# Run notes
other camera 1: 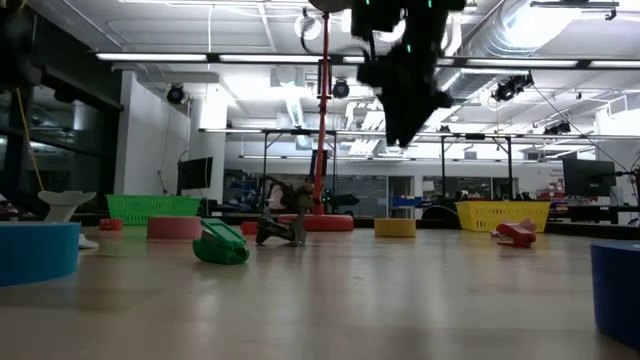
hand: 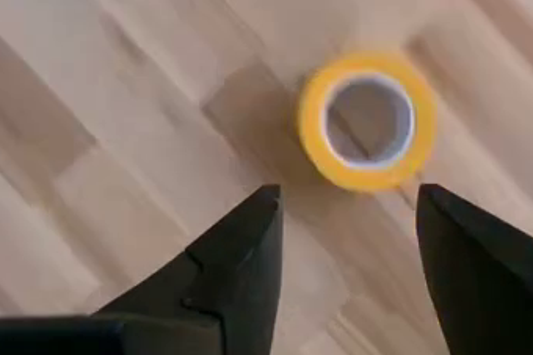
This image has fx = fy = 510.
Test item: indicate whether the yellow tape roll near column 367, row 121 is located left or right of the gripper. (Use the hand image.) Right
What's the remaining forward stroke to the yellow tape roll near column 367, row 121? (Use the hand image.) 14 centimeters
